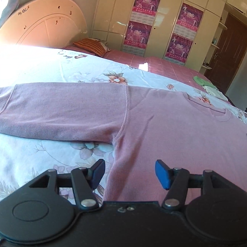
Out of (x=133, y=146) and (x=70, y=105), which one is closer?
(x=133, y=146)

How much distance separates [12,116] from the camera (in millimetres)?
198

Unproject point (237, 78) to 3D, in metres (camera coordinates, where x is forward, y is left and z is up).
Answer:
(2.484, -2.740, 1.144)

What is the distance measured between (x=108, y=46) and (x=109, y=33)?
250 mm

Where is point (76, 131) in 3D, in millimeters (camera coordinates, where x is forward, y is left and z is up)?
(202, 69, -11)

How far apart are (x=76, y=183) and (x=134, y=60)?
1727 mm

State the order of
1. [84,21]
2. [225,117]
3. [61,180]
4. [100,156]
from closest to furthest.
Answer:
[61,180] → [100,156] → [225,117] → [84,21]

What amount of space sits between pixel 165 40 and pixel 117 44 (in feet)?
2.711

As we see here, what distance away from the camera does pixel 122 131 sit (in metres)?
0.231

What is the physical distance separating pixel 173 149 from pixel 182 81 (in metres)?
1.201

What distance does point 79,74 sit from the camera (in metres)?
0.364

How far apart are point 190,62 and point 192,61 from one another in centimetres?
4.5

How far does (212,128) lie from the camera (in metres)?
0.304

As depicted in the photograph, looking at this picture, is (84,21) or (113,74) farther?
(84,21)

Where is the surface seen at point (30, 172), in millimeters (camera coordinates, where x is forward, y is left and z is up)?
(148, 122, -61)

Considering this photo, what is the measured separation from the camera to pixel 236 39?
6.375ft

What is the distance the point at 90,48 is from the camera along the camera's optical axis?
1.429 metres

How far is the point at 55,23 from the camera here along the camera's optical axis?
98.3 centimetres

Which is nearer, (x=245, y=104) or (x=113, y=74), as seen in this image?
(x=113, y=74)

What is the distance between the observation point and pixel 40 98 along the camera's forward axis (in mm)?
255

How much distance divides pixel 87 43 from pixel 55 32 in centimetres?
46.2

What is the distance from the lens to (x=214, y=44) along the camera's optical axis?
2.098 metres

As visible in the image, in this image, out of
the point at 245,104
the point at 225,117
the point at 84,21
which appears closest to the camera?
the point at 225,117
